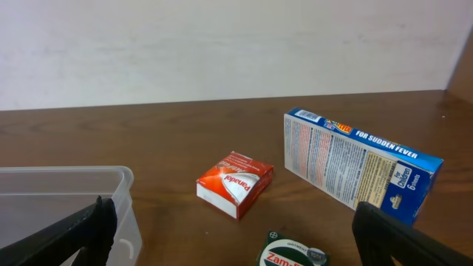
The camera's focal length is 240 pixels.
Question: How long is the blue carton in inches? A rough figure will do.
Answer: 7 inches

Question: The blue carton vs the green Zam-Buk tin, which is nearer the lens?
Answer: the green Zam-Buk tin

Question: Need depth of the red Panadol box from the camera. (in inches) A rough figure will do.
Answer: 12 inches

